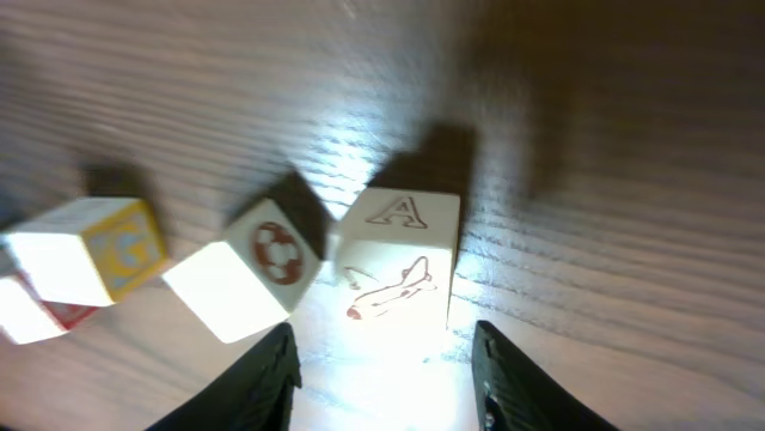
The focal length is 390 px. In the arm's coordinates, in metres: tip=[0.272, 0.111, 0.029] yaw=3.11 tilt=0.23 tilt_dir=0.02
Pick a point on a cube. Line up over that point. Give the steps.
Cube: pixel (399, 223)
Going straight down, the gripper lands at: (387, 327)
Gap right in the picture ≈ 0.001 m
Gap up in the picture ≈ 0.026 m
Picture right, in the arm's axes = (cos(yaw), sin(yaw)) = (cos(3.11), sin(3.11)) = (-1.000, 0.032)
Picture up, in the arm's axes = (-sin(yaw), cos(yaw)) = (-0.032, -1.000)
Move = gap right * picture right + gap up * picture up = 0.001 * (-1.000, 0.032) + 0.026 * (-0.032, -1.000) = (-0.002, -0.026) m
Target = tip + move = (0.272, 0.111) + (-0.002, -0.026) = (0.270, 0.085) m
Length of the move = sqrt((-0.002)^2 + (-0.026)^2) = 0.026 m
Lined up to begin with (within 0.02 m)? 0.026 >= 0.02, so no
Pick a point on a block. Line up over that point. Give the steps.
Block: pixel (86, 249)
Going straight down, the gripper lands at: (387, 327)
Gap right in the picture ≈ -0.103 m
Gap up in the picture ≈ 0.006 m
Picture right, in the arm's axes = (cos(yaw), sin(yaw)) = (cos(3.11), sin(3.11)) = (-1.000, 0.032)
Picture up, in the arm's axes = (-sin(yaw), cos(yaw)) = (-0.032, -1.000)
Move = gap right * picture right + gap up * picture up = -0.103 * (-1.000, 0.032) + 0.006 * (-0.032, -1.000) = (0.103, -0.009) m
Target = tip + move = (0.272, 0.111) + (0.103, -0.009) = (0.375, 0.102) m
Length of the move = sqrt(0.103^2 + (-0.009)^2) = 0.103 m
Lined up to begin with (within 0.02 m)? 0.103 >= 0.02, so no
